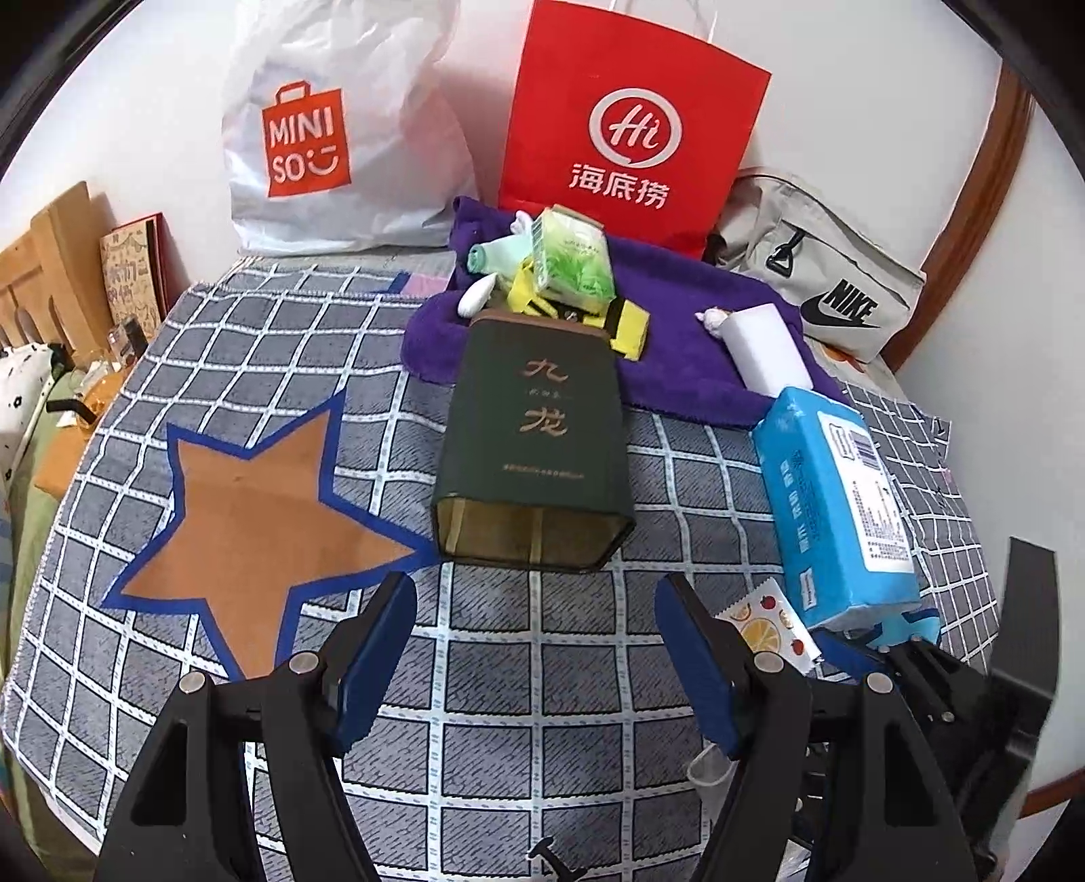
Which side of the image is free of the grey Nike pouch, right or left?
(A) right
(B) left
(B)
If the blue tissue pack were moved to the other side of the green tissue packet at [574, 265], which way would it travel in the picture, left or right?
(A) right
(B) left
(B)
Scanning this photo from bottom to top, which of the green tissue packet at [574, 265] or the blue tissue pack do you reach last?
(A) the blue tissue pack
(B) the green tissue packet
(B)
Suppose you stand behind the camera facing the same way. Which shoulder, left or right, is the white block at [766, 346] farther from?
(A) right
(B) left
(B)
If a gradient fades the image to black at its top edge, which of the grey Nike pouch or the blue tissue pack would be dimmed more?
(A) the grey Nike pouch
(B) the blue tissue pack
(A)
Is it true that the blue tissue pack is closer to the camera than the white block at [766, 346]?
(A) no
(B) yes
(B)
